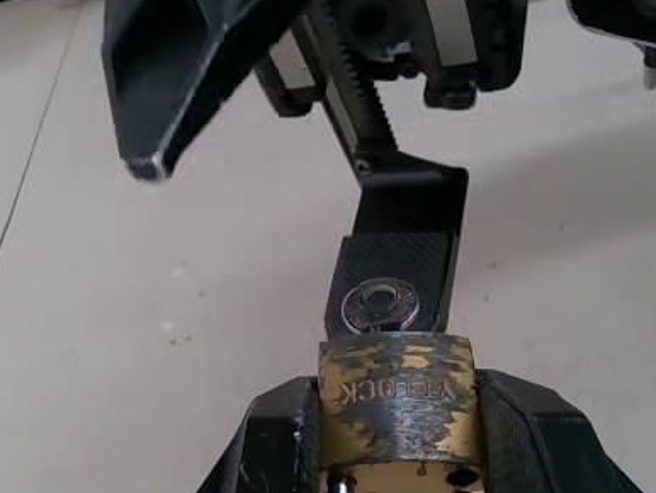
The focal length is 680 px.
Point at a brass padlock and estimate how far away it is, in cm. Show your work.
Location: (403, 434)
Opposite edges: (322, 416), (478, 413)
Apparent size = sqrt((478 - 322)**2 + (416 - 413)**2) = 156 px
Physical size ~ 2.2 cm
Depth = focal length * physical size / apparent size = 680 * 2.2 / 156 = 9.6 cm
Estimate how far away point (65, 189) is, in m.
0.392
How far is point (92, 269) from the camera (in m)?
0.336
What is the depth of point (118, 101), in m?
0.074
